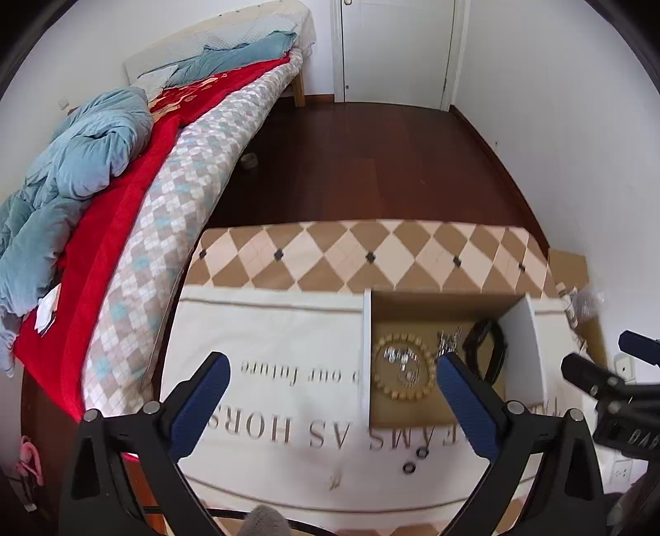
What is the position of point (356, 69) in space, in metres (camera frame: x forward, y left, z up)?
(1.389, -0.178, 1.559)

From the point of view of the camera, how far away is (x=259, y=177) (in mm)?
1140

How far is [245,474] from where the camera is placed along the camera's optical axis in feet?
0.637

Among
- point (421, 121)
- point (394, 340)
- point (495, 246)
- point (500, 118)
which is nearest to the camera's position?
point (394, 340)

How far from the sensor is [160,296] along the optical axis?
336mm

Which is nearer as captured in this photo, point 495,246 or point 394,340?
point 394,340

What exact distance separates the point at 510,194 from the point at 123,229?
153.1cm

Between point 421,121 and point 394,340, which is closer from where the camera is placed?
point 394,340

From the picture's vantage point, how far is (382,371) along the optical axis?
0.816 ft

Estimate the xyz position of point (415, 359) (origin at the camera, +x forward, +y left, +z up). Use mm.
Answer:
(253, -89, -85)

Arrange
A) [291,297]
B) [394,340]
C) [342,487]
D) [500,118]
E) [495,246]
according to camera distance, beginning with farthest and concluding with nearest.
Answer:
1. [500,118]
2. [495,246]
3. [291,297]
4. [394,340]
5. [342,487]

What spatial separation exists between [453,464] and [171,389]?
0.331 meters

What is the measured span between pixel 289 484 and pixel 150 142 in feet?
2.537

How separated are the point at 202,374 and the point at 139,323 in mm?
319

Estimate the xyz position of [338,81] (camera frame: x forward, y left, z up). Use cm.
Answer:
(148.9, -4.5, 150.3)

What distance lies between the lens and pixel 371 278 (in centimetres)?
30.8

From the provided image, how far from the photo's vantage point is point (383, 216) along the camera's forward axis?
3.186 ft

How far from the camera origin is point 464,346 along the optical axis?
250mm

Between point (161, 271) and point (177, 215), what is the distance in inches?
4.51

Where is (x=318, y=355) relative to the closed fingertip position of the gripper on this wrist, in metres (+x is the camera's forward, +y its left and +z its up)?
(0.133, 0.014, -0.046)

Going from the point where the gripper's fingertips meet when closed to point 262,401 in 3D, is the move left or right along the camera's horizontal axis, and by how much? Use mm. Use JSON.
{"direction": "left", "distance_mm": 73}

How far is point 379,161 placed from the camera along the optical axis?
1.172 meters

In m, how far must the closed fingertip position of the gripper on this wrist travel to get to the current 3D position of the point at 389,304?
0.126

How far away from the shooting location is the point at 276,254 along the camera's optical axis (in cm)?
33.3

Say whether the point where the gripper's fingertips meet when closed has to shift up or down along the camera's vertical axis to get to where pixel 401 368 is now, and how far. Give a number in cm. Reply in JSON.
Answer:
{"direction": "down", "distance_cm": 5.9}

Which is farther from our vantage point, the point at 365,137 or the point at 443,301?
the point at 365,137

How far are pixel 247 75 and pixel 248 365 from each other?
119.1 centimetres
